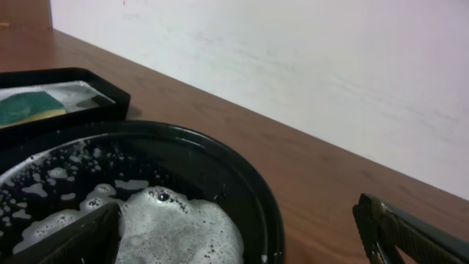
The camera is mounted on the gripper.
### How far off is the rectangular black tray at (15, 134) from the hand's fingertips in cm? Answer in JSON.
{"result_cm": 35}

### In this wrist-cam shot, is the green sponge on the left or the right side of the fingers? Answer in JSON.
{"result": "left"}

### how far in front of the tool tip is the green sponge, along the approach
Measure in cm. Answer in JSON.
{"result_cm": 27}

